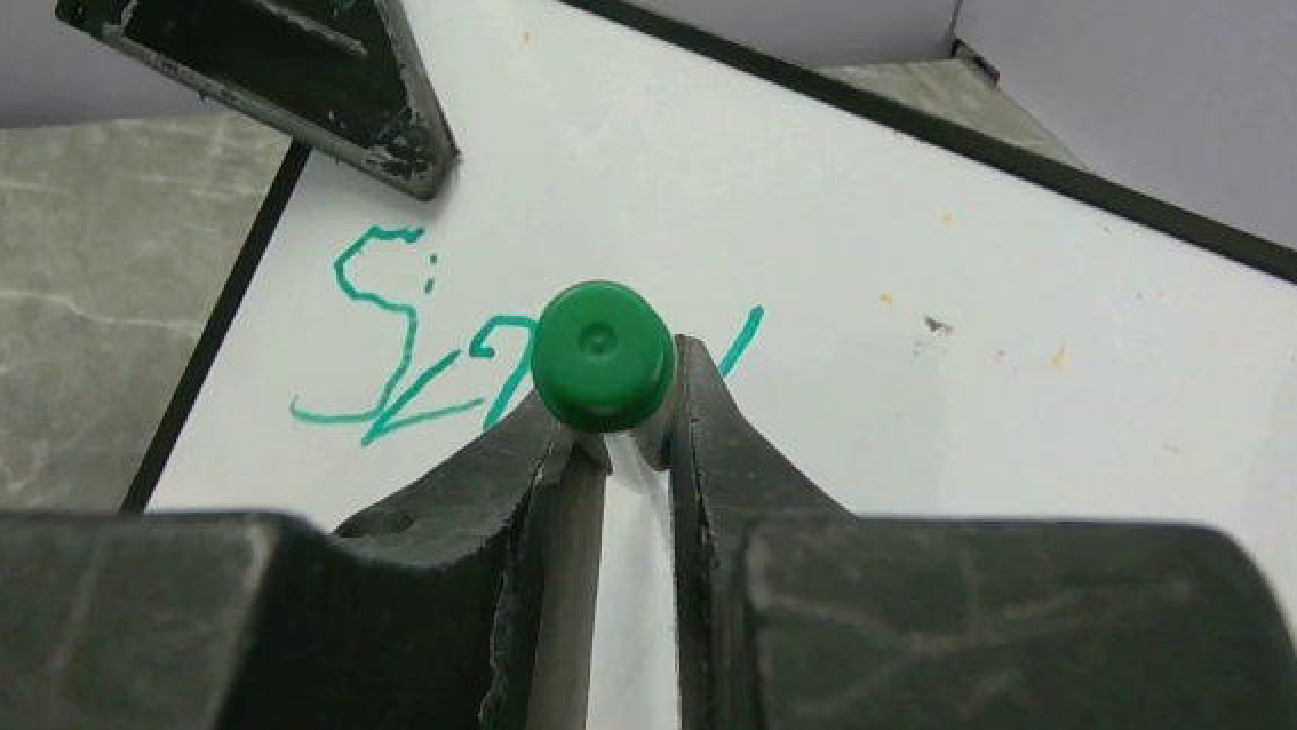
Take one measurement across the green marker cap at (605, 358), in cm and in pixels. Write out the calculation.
Actual size ≈ 1.6 cm
Edge pixels: (531, 358), (673, 358)
Size in pixels = 673 - 531 = 142 px
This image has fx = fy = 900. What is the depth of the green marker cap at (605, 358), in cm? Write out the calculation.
Depth = focal length * actual size / size in pixels = 900 * 1.6 / 142 = 10.1 cm
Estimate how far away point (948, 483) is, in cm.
17.5
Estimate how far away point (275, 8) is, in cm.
20.8
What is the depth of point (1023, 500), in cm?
17.2
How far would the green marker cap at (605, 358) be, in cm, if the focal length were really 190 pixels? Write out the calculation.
Depth = focal length * actual size / size in pixels = 190 * 1.6 / 142 = 2.1 cm
